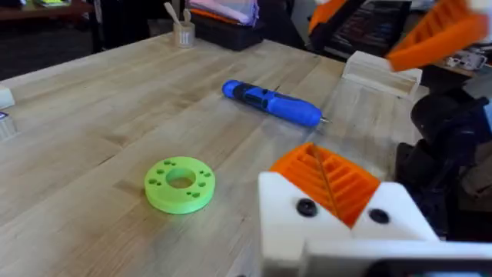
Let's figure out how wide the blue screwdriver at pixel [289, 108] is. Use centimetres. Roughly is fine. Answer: My estimate is 4 centimetres.
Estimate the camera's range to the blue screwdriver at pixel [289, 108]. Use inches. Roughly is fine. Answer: 21 inches.
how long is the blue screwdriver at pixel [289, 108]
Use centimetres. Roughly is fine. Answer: Roughly 23 centimetres.
